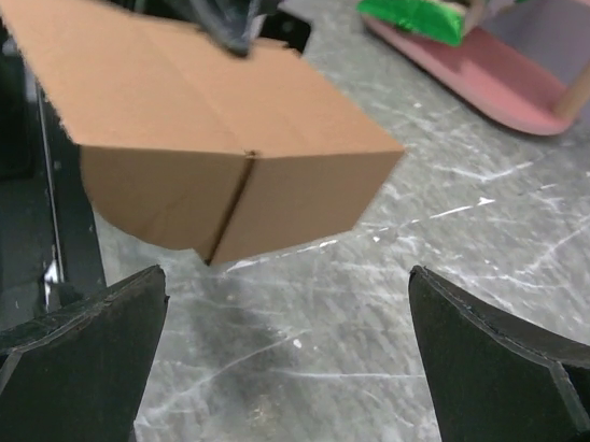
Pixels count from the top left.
[request] How far is the spot at (197, 168) from where the picture was taken? Give it in millimetres. Tell me briefly.
[reply] Somewhere near 140 mm.
[request] From the camera, how far is the spot at (11, 215)? Give it in millimetres. Tell me briefly.
[reply] Looks like 376 mm.
[request] The box at (196, 141) and the spot at (25, 230): which is further from the camera? Answer in a sentence.
[reply] The spot at (25, 230) lies farther out.
